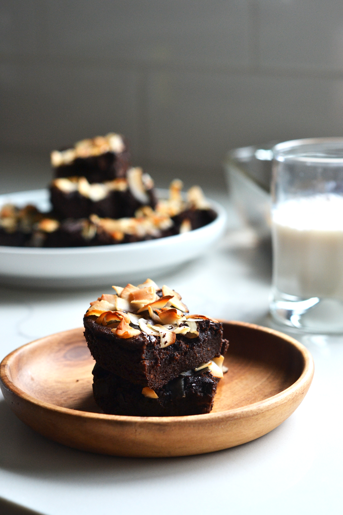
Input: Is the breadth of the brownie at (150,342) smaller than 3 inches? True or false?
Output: true
